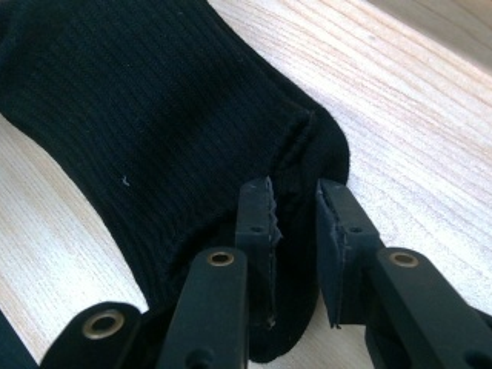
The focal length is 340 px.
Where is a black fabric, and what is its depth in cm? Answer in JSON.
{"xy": [128, 80], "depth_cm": 11.2}
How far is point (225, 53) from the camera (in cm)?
10.8
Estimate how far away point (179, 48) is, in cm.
10.8
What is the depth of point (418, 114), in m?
0.124
